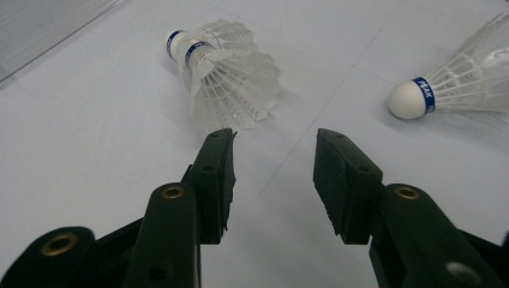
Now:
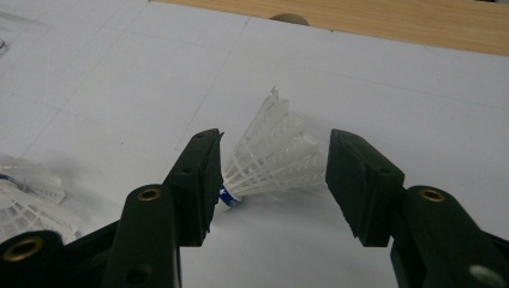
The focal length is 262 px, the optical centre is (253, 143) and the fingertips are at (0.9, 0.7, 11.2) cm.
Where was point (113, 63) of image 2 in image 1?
out of view
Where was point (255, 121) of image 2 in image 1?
[478, 38]
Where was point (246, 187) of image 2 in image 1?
[449, 96]
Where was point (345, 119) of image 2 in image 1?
out of view
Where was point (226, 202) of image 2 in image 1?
[427, 106]
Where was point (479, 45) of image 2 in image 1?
out of view
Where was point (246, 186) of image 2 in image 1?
[450, 95]
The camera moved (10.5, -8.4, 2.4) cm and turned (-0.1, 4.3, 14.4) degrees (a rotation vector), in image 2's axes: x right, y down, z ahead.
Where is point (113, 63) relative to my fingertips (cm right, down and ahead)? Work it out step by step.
In image 1: out of view, so can't triangulate
Depth by eye ≈ 24.5 cm
Right of the camera ≈ -13.3 cm
Down from the camera ≈ -7.6 cm
From the fingertips = (right, down, depth) − fingertips = (-13.3, -7.6, 24.5) − (0.9, 0.7, 11.2) = (-14.2, -8.3, 13.3) cm
If I closed now, would that point be between the fingertips? no
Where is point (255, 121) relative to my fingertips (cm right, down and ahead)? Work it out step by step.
In image 1: (478, 38)
Lens distortion: small
With the camera's turn undone = (478, 38) rotated by (0.1, -4.3, -14.4) degrees = (416, -4)
Parallax in x = 416 − 255 = 161 px
Pixels from centre = 416 − 253 = 163 px
Depth = (focal length × move right − pixels from centre × move ahead) ÷ parallax = (262 × 10.5 − 163 × 2.4) ÷ 161 = (2751 − 391.2) ÷ 161 = 2359.8 ÷ 161 = 14.7 cm
Right of the camera = (x − centre x) × depth ÷ focal length = (255 − 253) × 14.7 ÷ 262 = 0.1 cm
Down from the camera = (y − centre y) × depth ÷ focal length = (121 − 143) × 14.7 ÷ 262 = -1.2 cm
From the fingertips = (right, down, depth) − fingertips = (0.1, -1.2, 14.7) − (0.9, 0.7, 11.2) = (-0.8, -1.9, 3.5) cm
If I closed now, would that point be between the fingertips? no
